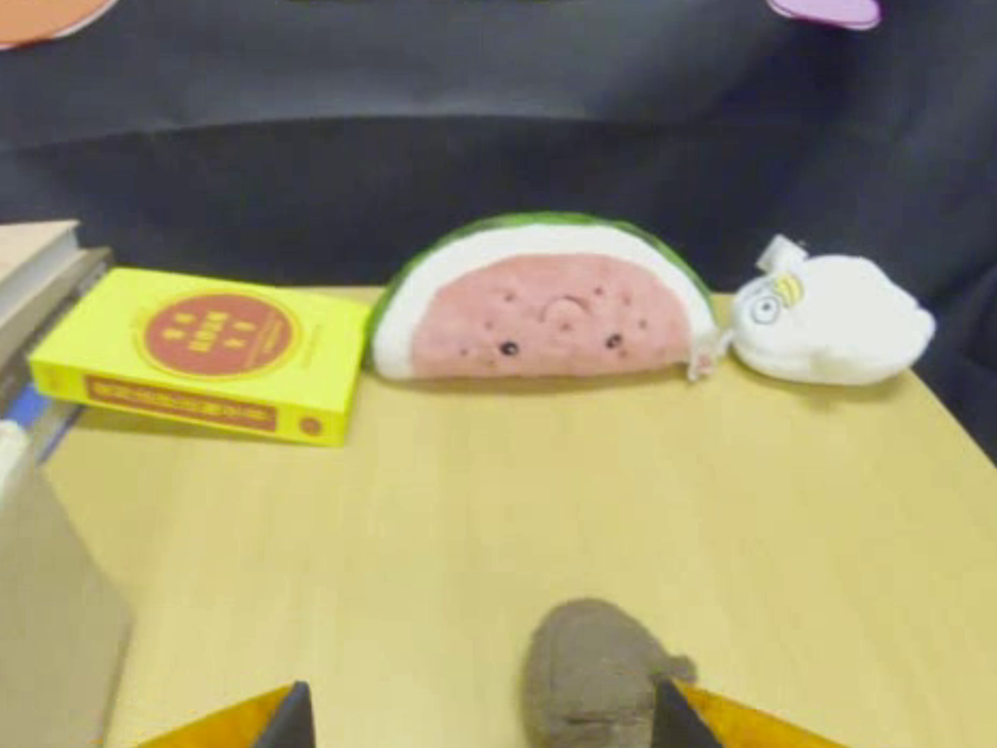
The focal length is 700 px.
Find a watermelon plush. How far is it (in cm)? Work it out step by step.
Position in the image: (553, 293)
Endpoints: (382, 298), (707, 293)
Span in pixels = √((707 − 382)² + (298 − 293)²) = 325 px
Physical span ≈ 28.6 cm
Distance from the camera = focal length × physical span ÷ span in pixels = 700 × 28.6 ÷ 325 = 61.6 cm
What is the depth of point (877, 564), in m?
0.431
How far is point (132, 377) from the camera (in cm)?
48.0
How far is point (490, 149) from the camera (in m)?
0.784
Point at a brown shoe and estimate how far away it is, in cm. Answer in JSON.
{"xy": [591, 669], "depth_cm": 28.4}
